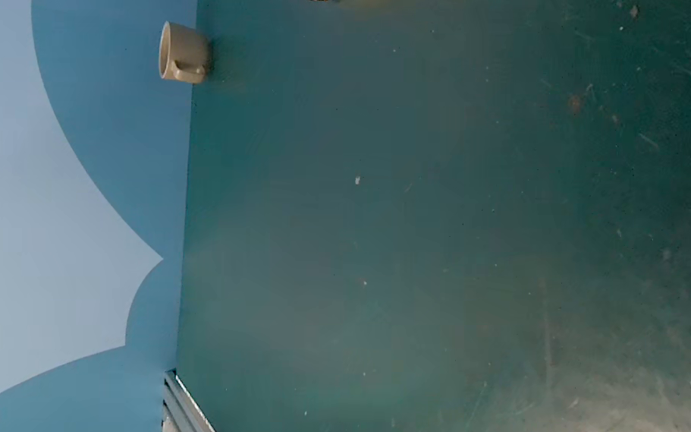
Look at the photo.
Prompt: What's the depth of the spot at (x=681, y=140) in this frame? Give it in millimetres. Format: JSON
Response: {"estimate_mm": 156}

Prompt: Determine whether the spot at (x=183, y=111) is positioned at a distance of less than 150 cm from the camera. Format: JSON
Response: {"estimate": true}

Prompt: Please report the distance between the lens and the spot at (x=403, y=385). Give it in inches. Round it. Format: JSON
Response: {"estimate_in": 11}

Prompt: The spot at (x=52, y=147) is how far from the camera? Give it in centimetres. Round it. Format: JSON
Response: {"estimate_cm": 74}

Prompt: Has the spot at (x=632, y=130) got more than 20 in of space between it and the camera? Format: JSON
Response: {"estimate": false}

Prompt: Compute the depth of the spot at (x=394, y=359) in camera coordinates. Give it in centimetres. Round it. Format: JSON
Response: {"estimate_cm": 29}

